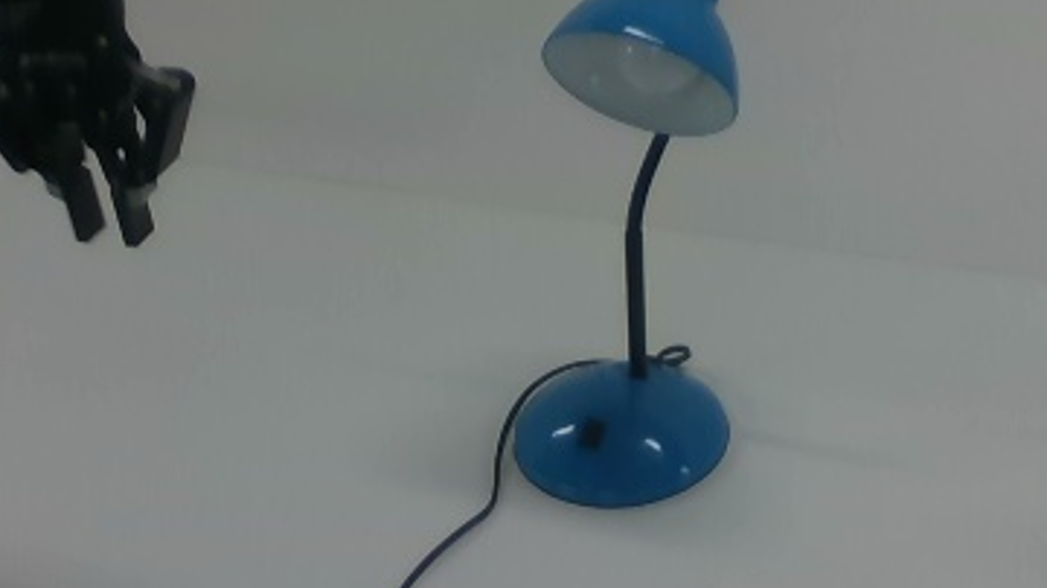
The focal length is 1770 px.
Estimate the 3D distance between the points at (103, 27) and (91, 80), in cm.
3.2
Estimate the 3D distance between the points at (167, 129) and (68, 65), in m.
0.059
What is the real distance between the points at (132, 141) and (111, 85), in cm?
4.8
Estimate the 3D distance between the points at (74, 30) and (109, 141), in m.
0.069
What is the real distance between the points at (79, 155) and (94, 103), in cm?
5.9
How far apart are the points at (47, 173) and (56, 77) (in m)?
0.062
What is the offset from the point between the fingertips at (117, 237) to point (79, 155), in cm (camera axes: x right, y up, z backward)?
-1.8, 4.4, 1.4
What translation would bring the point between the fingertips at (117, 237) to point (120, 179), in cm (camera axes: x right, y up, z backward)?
1.0, 2.9, 4.2
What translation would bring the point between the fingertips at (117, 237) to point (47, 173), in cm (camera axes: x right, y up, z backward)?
-3.2, 3.3, 2.5
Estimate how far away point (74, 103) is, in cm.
90.2
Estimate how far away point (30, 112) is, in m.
0.919
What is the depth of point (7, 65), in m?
0.916
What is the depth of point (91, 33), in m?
0.877
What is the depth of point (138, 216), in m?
0.948
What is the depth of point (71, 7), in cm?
86.5
